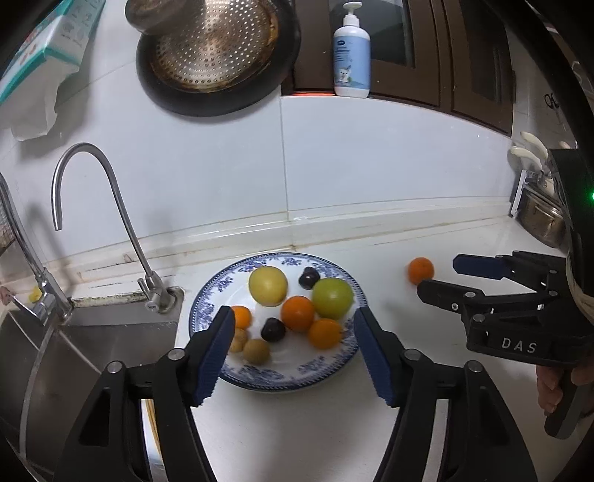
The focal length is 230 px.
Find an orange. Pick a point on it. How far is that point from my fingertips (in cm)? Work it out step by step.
Where the fingertips would meet: pixel (293, 310), depth ≈ 13.1 cm
Orange: pixel (297, 312), depth ≈ 23.3 cm
Ahead = object depth − fingertip depth = 23.3 − 13.1 = 10.2 cm
Right of the fingertips ≈ 0.4 cm
Down from the fingertips ≈ 2.9 cm
Distance = √(ahead² + right² + down²) = √(10.2² + 0.4² + 2.9²) = 10.6 cm
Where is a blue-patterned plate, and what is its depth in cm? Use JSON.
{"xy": [296, 365], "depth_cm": 20.9}
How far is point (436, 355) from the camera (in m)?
0.20
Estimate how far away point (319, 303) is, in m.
0.24
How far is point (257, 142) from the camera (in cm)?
29.8
